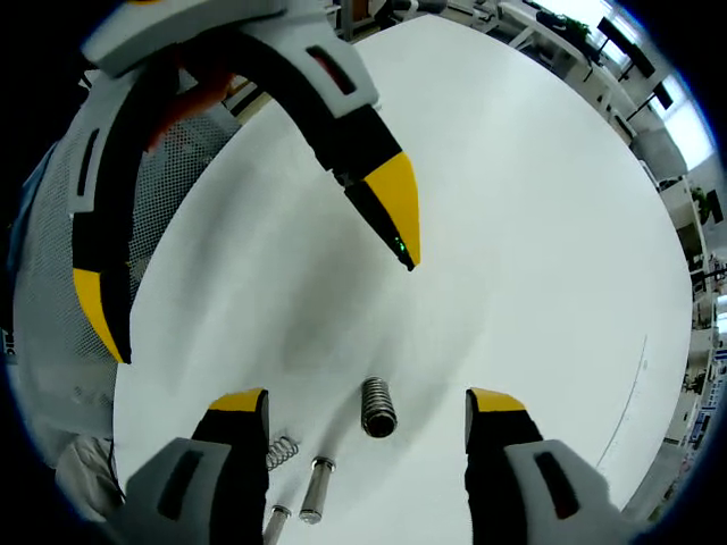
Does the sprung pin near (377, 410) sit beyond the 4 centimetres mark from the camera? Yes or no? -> Yes
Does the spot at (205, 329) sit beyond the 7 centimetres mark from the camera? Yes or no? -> Yes
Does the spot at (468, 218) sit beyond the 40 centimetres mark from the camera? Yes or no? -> No
